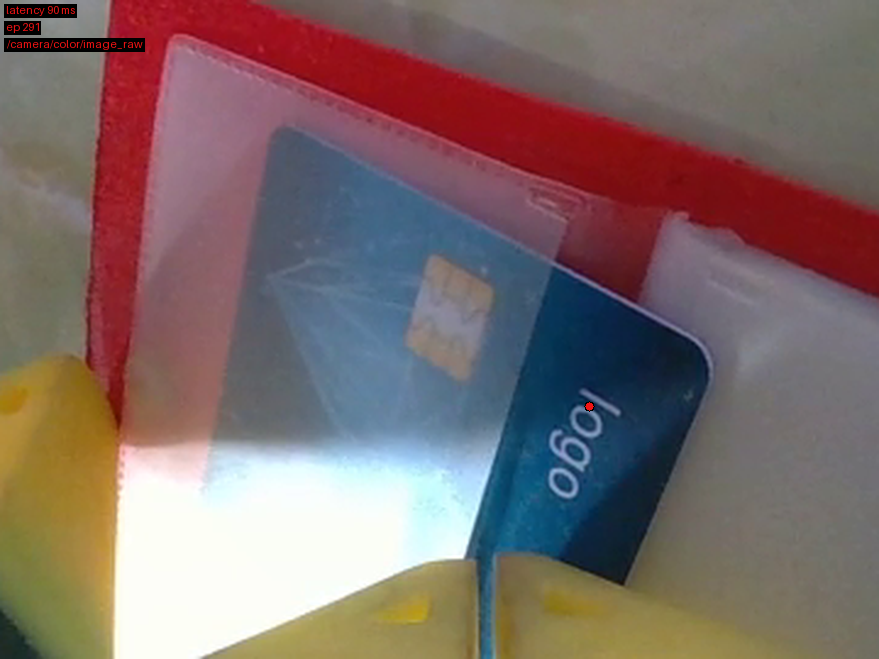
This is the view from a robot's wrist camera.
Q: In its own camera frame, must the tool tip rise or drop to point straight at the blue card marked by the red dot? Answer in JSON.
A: {"answer": "up"}
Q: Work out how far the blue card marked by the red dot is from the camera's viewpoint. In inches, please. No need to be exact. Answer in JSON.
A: {"answer_in": 4}
